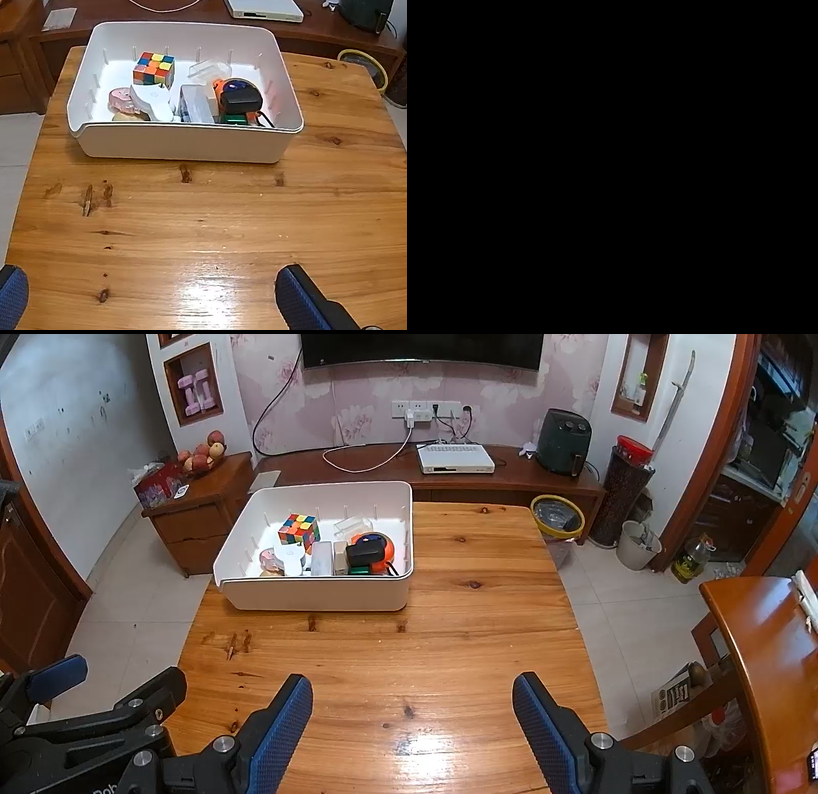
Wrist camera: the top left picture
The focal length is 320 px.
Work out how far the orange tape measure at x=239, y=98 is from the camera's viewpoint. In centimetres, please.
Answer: 44.9 centimetres
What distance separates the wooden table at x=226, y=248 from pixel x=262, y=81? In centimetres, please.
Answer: 31.8 centimetres
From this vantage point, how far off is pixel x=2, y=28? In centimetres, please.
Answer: 94.3 centimetres
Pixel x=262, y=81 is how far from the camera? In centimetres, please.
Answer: 56.4 centimetres
